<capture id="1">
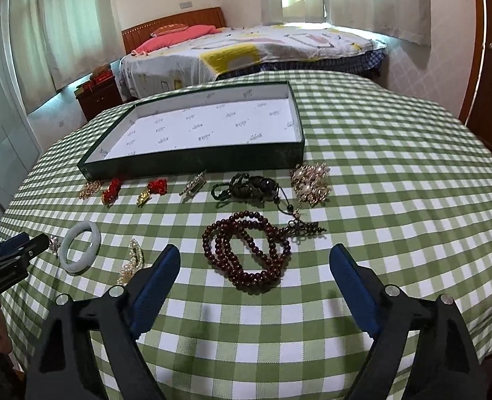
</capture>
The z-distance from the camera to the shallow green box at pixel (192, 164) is 24 cm.
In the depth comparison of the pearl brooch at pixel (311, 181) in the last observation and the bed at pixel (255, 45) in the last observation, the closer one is the pearl brooch.
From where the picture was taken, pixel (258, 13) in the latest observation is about 174 cm away.
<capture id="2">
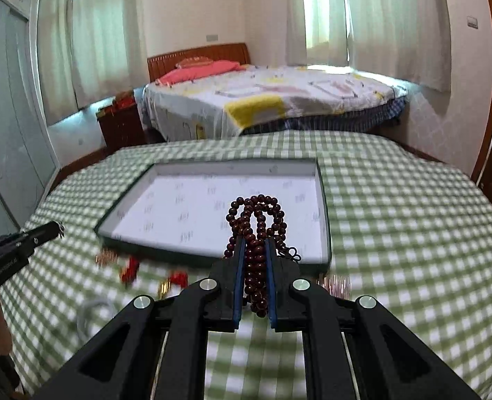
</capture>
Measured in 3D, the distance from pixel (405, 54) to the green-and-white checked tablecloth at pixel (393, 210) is 150 cm.
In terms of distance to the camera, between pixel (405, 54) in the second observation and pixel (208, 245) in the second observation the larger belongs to pixel (405, 54) in the second observation.
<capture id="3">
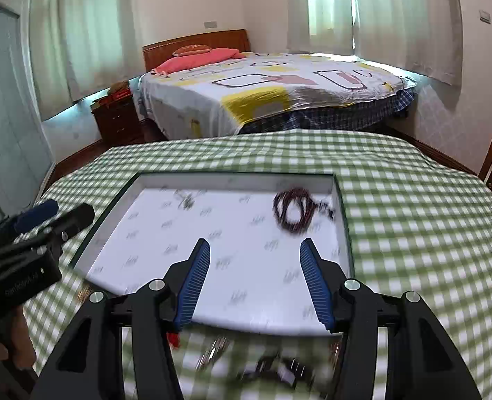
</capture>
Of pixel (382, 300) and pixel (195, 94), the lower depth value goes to pixel (382, 300).
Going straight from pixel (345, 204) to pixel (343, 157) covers 13 cm.
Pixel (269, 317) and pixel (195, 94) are 69 cm apart.
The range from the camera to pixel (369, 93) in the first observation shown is 37 cm.
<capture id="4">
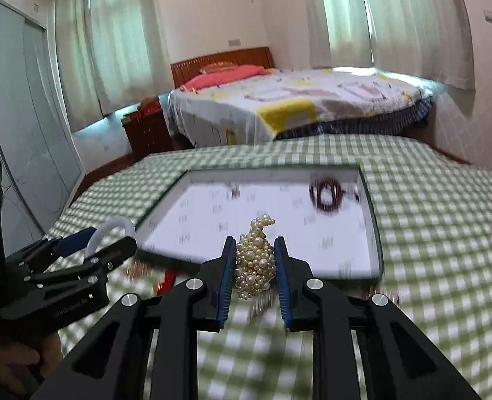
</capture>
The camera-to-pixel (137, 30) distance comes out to 163 cm.
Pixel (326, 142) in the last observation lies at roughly 52 cm from the camera.
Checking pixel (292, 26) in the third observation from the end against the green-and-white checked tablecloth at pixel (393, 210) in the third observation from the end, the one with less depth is the green-and-white checked tablecloth at pixel (393, 210) in the third observation from the end.
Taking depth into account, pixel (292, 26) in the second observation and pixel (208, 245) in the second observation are 229 cm apart.
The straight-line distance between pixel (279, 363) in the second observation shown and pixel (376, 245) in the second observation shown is 19 cm.
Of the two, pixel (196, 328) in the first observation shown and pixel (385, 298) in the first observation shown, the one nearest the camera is pixel (385, 298) in the first observation shown.
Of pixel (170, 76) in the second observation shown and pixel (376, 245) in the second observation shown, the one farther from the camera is pixel (170, 76) in the second observation shown.
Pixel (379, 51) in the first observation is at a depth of 101 cm.
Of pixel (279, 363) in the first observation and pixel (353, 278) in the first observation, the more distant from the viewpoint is pixel (279, 363) in the first observation.
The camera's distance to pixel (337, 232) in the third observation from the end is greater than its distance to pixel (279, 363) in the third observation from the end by 12 cm.
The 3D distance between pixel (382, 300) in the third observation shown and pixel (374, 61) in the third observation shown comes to 177 cm.
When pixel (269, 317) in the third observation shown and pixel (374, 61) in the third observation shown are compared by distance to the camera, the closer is pixel (269, 317) in the third observation shown.
